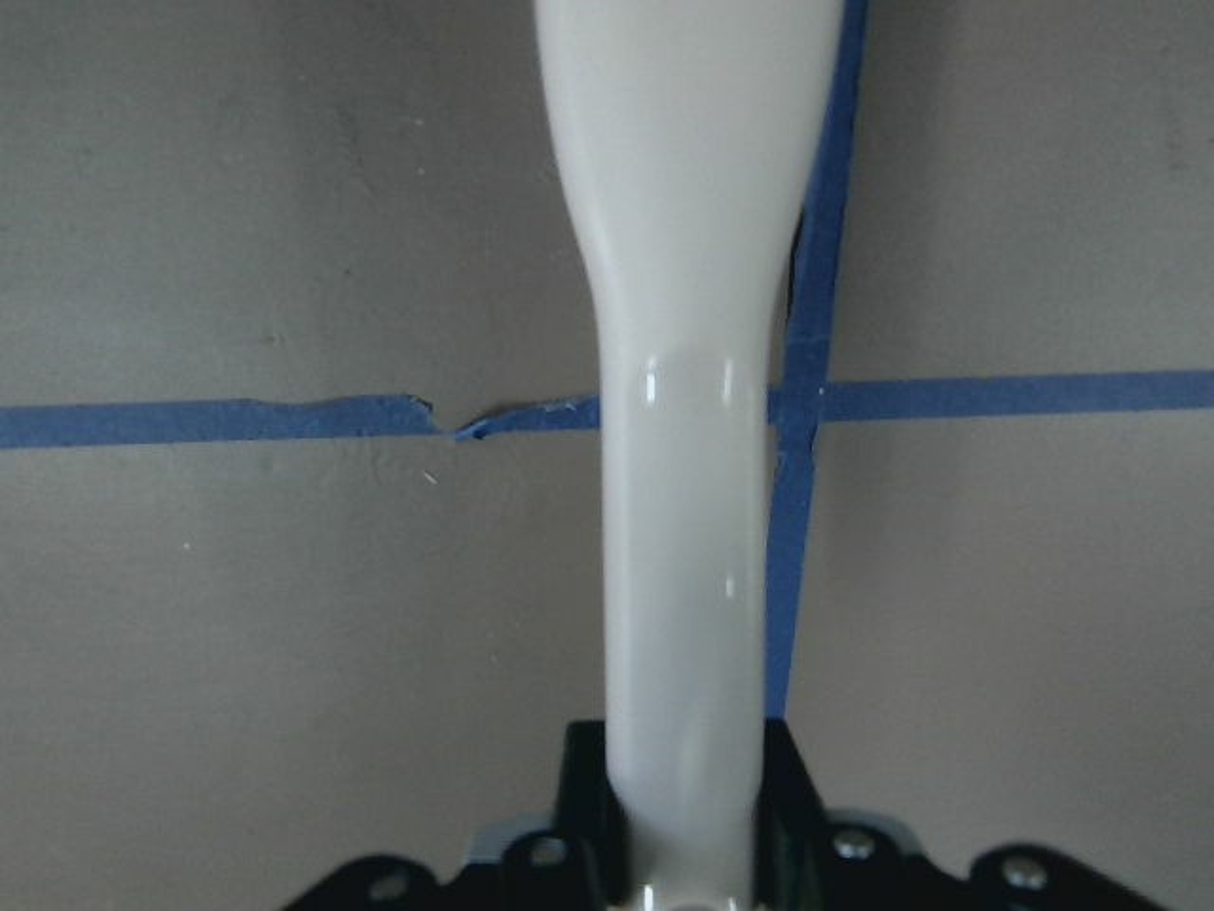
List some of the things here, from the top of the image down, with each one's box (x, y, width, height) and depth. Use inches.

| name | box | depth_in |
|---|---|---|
| blue tape | [766, 0, 101, 717] | 7.2 |
| blue tape | [823, 370, 391, 51] | 8.0 |
| blue tape | [0, 395, 440, 55] | 7.6 |
| blue tape | [453, 397, 146, 43] | 7.8 |

